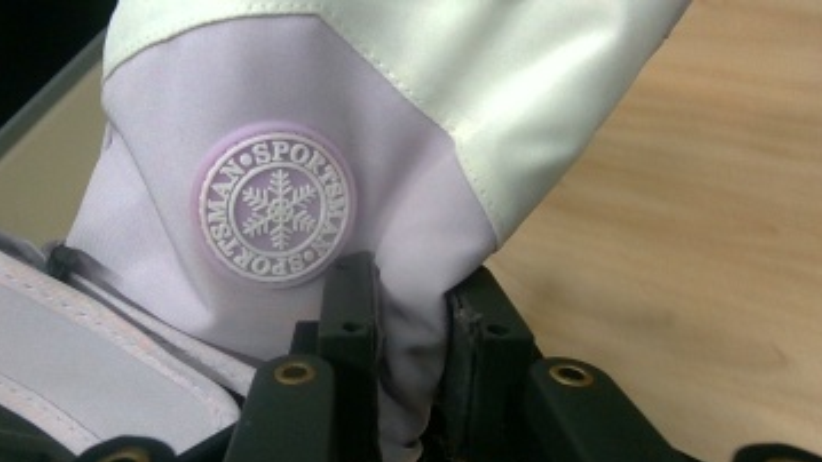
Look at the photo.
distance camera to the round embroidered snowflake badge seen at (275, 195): 9cm
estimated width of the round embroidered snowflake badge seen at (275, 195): 3cm
